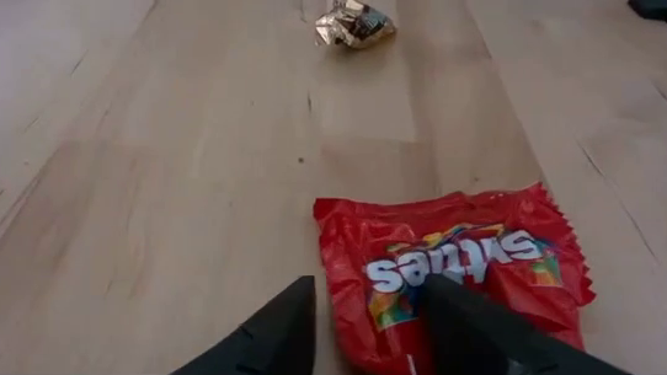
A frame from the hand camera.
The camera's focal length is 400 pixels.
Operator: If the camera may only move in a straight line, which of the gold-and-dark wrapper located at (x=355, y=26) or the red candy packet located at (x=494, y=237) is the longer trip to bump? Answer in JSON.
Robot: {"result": "the gold-and-dark wrapper"}
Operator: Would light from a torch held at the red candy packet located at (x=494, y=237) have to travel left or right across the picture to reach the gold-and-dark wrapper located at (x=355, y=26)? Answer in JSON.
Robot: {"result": "left"}
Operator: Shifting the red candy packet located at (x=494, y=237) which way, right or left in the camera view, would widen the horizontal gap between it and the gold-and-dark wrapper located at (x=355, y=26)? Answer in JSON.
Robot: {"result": "right"}
